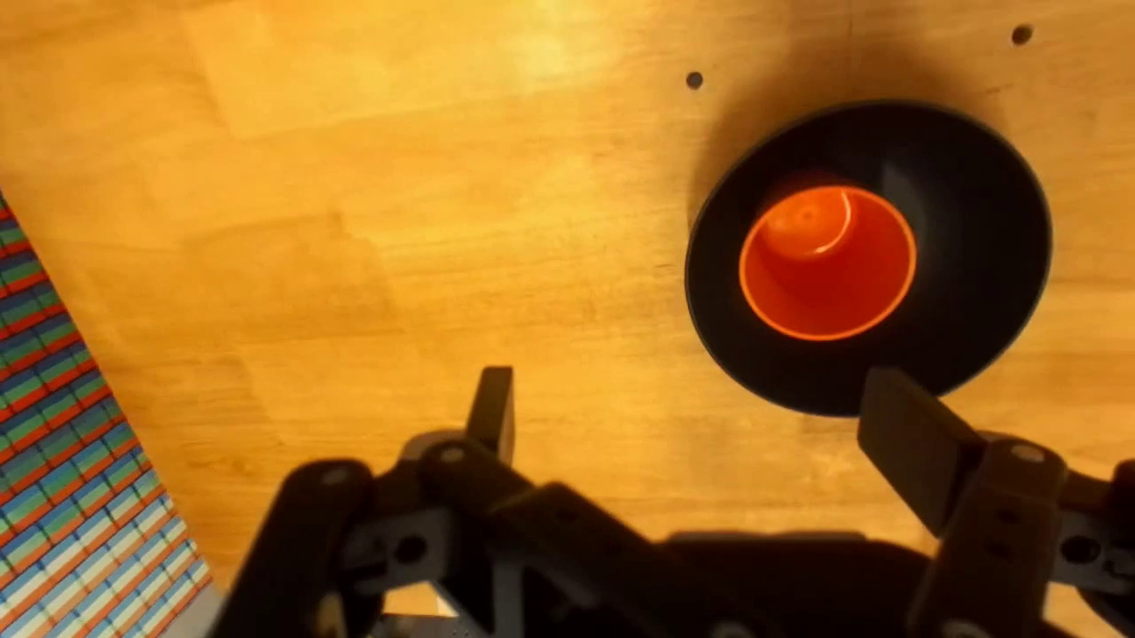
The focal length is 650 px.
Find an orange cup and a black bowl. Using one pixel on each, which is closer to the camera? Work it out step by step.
Orange cup: pixel (829, 283), depth: about 38.2 cm
Black bowl: pixel (984, 231), depth: about 34.6 cm
Depths: 34.6 < 38.2
Closer to the camera: black bowl
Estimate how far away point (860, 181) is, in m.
0.373
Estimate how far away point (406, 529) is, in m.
0.112
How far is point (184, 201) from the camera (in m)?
0.477
